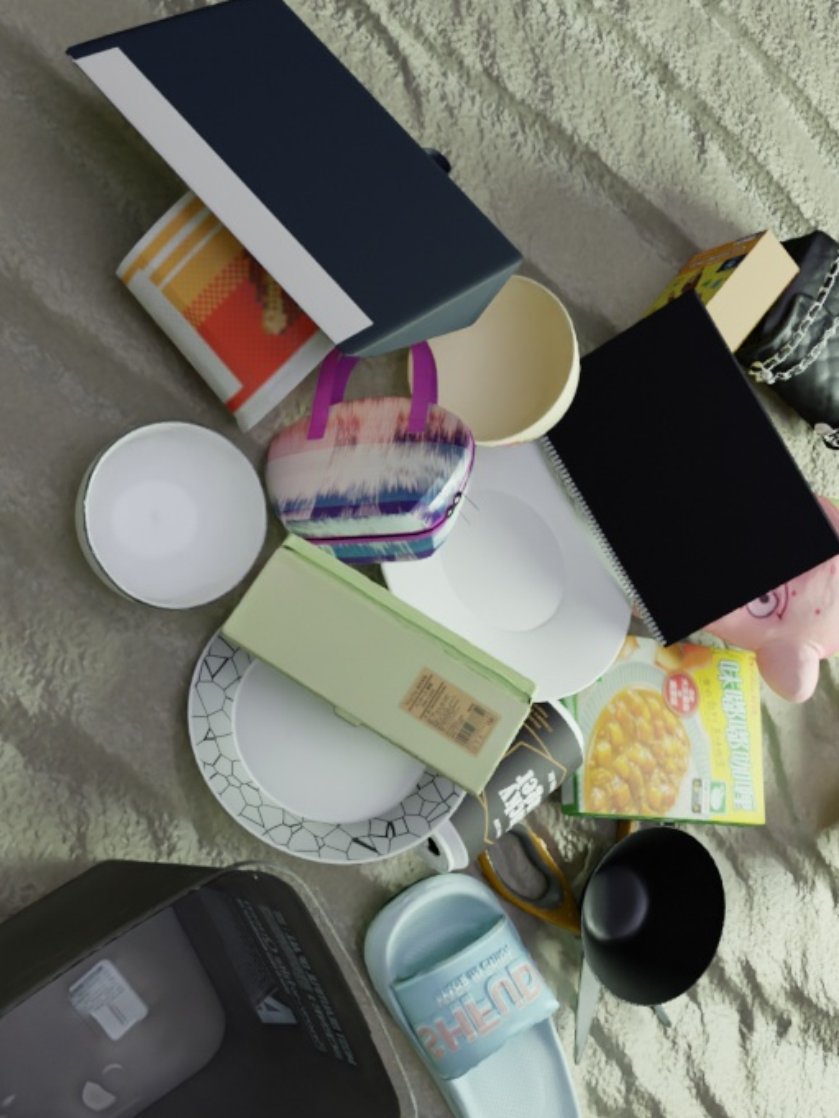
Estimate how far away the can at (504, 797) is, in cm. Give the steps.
Endpoints: (570, 713), (442, 872)
True size ≈ 13.8 cm
Size in the image = √((570 − 442)² + (872 − 713)²) = 204 px
Focal length ≈ 1510 px
Distance = focal length × true size / size in the image = 1510 × 13.8 / 204 = 102.1 cm
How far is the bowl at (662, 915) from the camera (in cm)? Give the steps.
Endpoints: (654, 826), (654, 1006)
True size ≈ 12.7 cm
Size in the image = 1006 − 826 = 180 px
Distance = focal length × true size / size in the image = 1510 × 12.7 / 180 = 106.5 cm
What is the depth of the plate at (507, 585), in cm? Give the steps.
Endpoints: (458, 512), (621, 647)
True size ≈ 14.6 cm
Size in the image = √((621 − 458)² + (647 − 512)²) = 212 px
Distance = focal length × true size / size in the image = 1510 × 14.6 / 212 = 104.0 cm
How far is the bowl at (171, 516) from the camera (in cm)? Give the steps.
Endpoints: (76, 515), (268, 515)
True size ≈ 11.7 cm
Size in the image = 268 − 76 = 192 px
Distance = focal length × true size / size in the image = 1510 × 11.7 / 192 = 92.0 cm
